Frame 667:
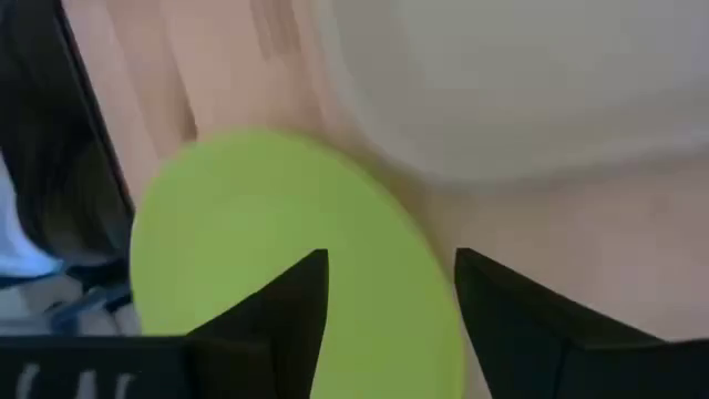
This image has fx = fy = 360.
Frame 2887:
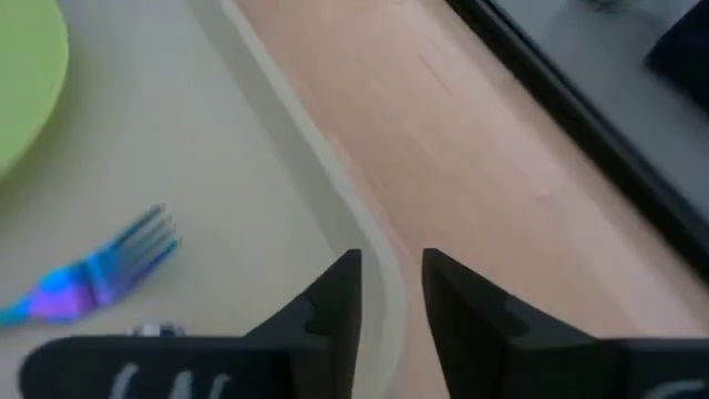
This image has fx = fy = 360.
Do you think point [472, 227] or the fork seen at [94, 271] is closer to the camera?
the fork seen at [94, 271]

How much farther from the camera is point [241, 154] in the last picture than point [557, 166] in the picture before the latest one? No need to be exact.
5 cm

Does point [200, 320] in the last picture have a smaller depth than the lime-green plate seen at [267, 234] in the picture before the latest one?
yes

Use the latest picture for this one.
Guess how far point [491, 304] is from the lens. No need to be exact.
7 cm

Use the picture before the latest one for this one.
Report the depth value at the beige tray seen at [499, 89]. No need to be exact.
14 cm

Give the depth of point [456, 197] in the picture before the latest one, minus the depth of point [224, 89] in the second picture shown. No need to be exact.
-6 cm

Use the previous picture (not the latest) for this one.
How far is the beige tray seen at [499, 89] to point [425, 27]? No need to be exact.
4 cm

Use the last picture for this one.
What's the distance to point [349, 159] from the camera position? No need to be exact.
19 cm

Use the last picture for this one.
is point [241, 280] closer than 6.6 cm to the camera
no

